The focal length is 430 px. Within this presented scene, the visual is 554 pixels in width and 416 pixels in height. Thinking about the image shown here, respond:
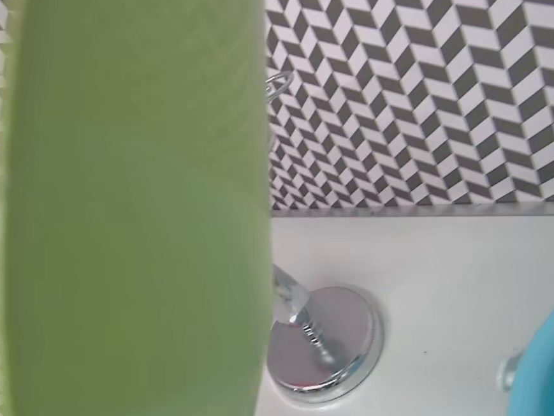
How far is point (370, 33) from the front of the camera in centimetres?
50.9

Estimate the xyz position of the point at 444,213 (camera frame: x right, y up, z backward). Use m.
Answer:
(0.199, -0.011, -0.606)

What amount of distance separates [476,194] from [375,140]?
0.424ft

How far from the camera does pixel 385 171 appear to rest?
633 mm

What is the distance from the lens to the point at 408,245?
57.1 centimetres

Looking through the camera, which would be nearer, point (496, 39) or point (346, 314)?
point (496, 39)

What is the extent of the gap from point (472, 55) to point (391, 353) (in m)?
0.283

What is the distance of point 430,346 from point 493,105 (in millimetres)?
234

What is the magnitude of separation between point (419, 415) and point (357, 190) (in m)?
0.331

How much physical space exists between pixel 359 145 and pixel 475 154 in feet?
0.432

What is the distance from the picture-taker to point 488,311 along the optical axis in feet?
1.526

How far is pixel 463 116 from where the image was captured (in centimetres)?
52.7

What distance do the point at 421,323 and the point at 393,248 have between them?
116mm

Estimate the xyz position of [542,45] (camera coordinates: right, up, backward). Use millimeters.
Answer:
(217, 127, -449)

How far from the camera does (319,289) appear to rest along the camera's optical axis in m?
0.574

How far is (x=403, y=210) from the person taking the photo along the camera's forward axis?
0.650 m

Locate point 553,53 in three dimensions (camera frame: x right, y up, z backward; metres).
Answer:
(0.225, 0.120, -0.448)

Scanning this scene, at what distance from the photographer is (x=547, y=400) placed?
8.83 inches

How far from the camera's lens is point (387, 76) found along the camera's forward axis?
0.533m
